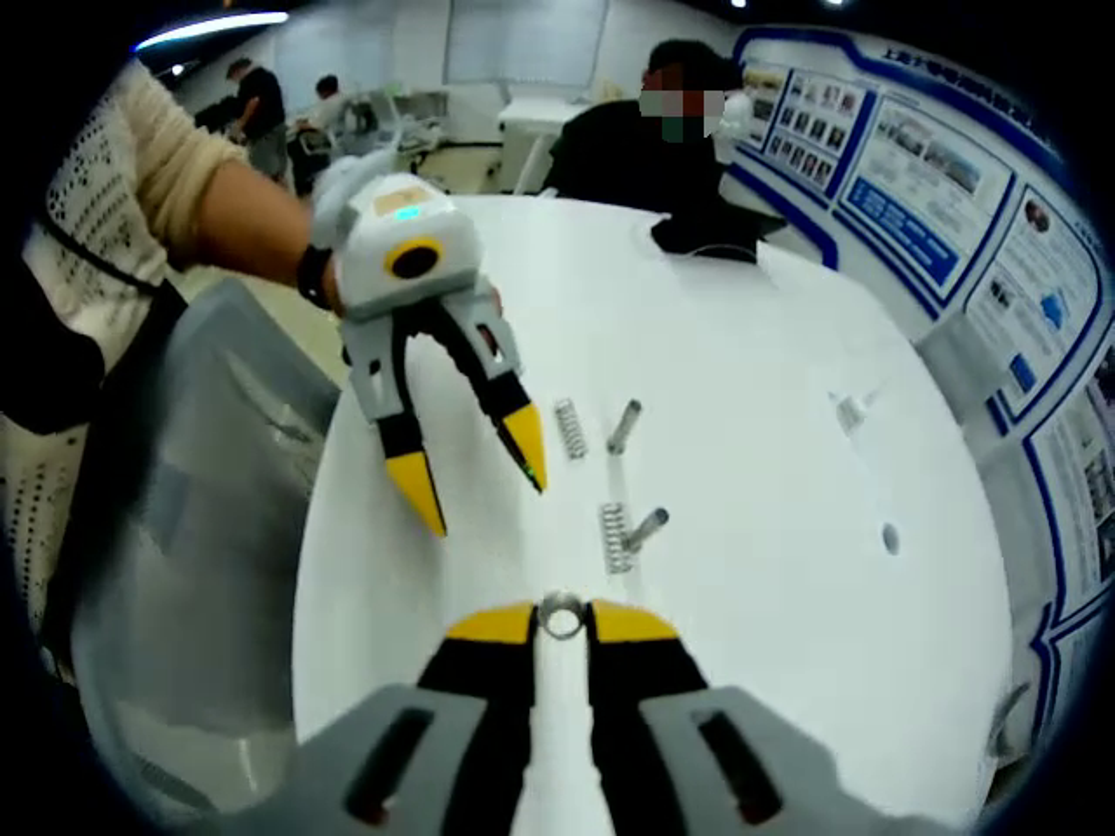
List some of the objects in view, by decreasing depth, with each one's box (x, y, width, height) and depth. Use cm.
1. white desk: [293, 197, 717, 637], 32.5 cm
2. metal spring: [554, 399, 33, 61], 30.6 cm
3. metal spring: [599, 503, 33, 72], 27.3 cm

